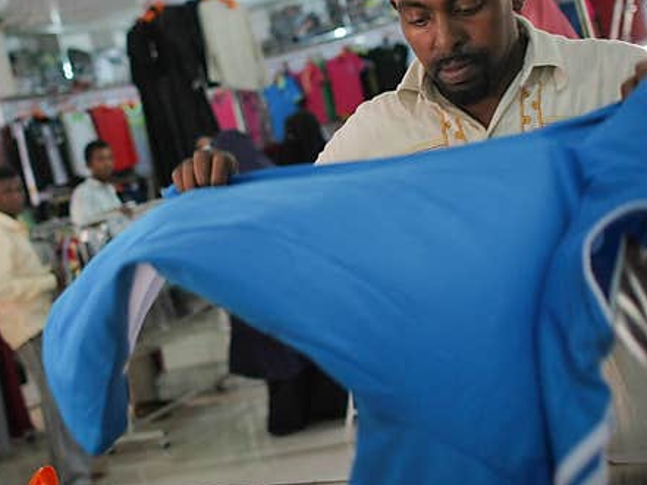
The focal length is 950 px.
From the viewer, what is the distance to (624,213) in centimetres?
93

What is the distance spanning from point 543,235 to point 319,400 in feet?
15.2

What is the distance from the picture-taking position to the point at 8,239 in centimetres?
543

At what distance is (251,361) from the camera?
5295 millimetres

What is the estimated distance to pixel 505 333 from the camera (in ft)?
3.03

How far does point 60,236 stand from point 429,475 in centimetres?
565

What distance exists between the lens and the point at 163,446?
18.9 ft

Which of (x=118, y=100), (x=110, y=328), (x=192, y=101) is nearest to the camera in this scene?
(x=110, y=328)

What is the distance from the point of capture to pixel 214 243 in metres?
1.05

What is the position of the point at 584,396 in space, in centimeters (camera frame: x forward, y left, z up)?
(86, -23, -14)

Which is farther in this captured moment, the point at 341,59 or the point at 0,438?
the point at 341,59

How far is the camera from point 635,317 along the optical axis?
922 millimetres

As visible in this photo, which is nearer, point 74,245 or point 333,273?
point 333,273

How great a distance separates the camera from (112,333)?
3.75 feet

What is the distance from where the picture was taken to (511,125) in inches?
66.8

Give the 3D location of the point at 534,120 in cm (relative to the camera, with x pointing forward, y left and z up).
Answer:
(167, -37, 21)

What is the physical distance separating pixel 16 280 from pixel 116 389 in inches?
176

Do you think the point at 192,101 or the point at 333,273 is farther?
the point at 192,101

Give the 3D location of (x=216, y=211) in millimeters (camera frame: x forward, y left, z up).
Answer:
(1122, 127, 37)

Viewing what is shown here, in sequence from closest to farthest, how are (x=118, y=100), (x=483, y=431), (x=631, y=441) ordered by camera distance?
(x=483, y=431) < (x=631, y=441) < (x=118, y=100)

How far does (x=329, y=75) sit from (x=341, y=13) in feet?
4.64

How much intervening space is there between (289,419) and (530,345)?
4.63m

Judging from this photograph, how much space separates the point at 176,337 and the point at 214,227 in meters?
5.55
